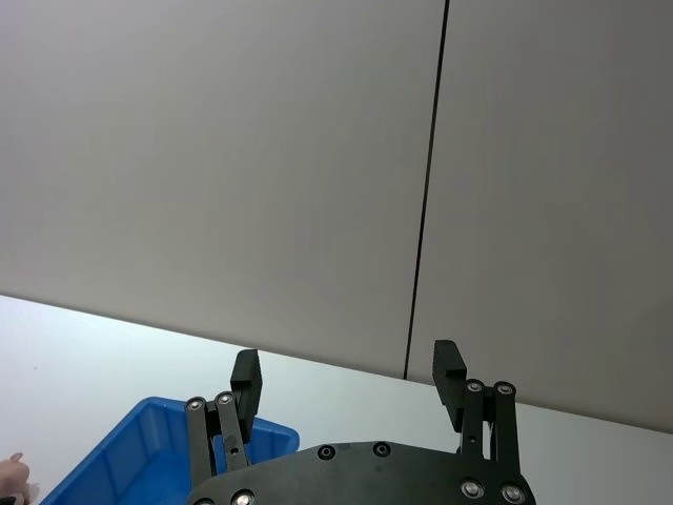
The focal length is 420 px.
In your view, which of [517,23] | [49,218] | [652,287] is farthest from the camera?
[49,218]

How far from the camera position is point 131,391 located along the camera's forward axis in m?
0.545

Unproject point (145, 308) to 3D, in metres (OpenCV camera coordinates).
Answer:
(-0.307, 0.091, 0.671)

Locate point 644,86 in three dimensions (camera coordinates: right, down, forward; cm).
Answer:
(29.2, -15.7, 38.7)

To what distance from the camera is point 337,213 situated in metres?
0.525

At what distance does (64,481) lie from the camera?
13.62 inches

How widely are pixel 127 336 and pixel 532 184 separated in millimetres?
613

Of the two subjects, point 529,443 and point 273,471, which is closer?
point 273,471

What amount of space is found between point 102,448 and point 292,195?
0.337 metres

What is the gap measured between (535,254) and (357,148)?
240 millimetres

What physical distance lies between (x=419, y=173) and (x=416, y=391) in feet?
0.959

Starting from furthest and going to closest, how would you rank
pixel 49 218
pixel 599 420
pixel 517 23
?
pixel 49 218 → pixel 599 420 → pixel 517 23

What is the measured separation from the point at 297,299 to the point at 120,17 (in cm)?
42.2

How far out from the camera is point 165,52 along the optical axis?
1.661ft

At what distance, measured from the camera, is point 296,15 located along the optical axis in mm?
453

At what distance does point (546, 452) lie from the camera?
47.3 centimetres

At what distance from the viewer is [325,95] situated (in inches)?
18.74

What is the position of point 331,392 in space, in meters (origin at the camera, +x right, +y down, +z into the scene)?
(-0.004, 0.188, 0.555)

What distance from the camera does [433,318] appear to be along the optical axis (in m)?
0.542

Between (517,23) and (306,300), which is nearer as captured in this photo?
(517,23)

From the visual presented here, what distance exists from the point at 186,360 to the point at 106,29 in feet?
1.483

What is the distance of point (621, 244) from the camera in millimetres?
443

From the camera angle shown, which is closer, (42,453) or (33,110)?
(42,453)
